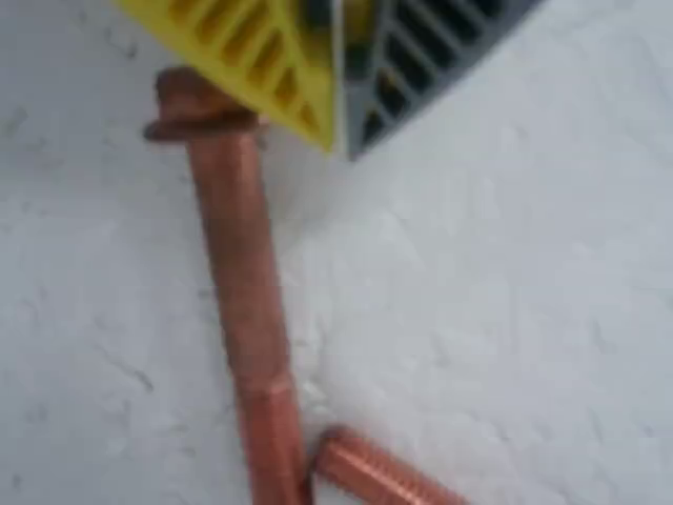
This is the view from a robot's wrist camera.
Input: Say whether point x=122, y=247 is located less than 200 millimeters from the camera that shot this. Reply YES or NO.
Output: YES.
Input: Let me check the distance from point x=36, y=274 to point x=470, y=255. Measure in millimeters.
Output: ~118 millimeters
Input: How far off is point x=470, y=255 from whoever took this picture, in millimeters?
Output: Roughly 127 millimeters from the viewpoint.
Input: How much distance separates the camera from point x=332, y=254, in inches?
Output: 5.1 inches or so.
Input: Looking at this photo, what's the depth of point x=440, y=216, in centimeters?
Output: The camera is 12.5 centimeters from point x=440, y=216.
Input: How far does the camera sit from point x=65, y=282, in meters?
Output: Depth: 0.131 meters.
